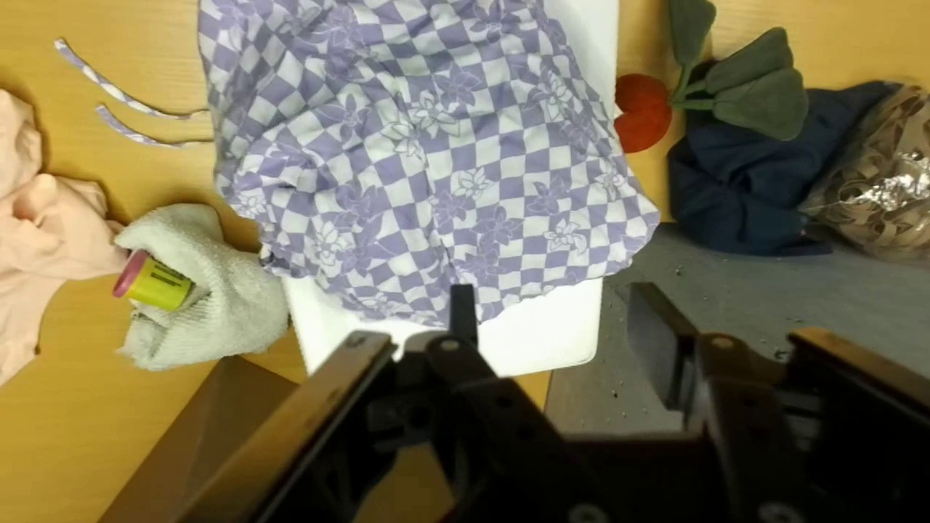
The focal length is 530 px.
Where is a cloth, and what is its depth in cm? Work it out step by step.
Position in the image: (227, 322)
Endpoints: (180, 204), (209, 359)
Apparent span = sqrt((209 - 180)^2 + (359 - 204)^2) = 158 px
Physical span ≈ 15.7 cm
Depth = focal length * physical span / apparent span = 530 * 15.7 / 158 = 52.7 cm
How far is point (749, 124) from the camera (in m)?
0.517
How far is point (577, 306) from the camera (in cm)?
49.0
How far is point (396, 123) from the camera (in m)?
0.289
